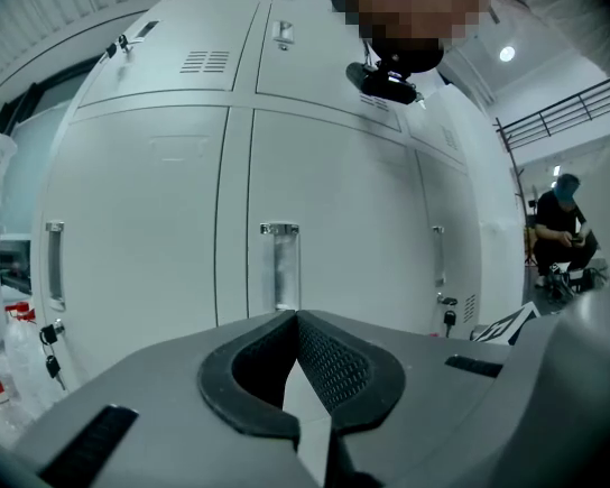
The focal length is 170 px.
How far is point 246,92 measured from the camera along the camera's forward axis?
16.2 cm

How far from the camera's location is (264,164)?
0.547 feet

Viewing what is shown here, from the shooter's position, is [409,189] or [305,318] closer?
[305,318]

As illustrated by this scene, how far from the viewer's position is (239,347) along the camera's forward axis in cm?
6.6

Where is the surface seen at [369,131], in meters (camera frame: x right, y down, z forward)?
(0.105, -0.175, 0.229)

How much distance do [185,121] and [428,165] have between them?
41.5 centimetres

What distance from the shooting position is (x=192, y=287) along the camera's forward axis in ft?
0.448

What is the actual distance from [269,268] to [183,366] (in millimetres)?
118

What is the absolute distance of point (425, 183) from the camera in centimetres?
27.0

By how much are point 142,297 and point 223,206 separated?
0.120m

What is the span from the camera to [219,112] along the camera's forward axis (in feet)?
0.491

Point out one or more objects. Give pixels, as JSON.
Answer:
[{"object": "clear handle", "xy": [278, 268]}]

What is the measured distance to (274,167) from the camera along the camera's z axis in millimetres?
171

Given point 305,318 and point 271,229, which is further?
point 271,229

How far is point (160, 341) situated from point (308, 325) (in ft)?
0.495

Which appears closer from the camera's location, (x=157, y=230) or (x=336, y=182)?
(x=157, y=230)

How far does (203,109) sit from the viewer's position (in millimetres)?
143

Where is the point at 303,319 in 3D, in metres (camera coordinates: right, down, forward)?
(-0.001, 0.045, 0.099)
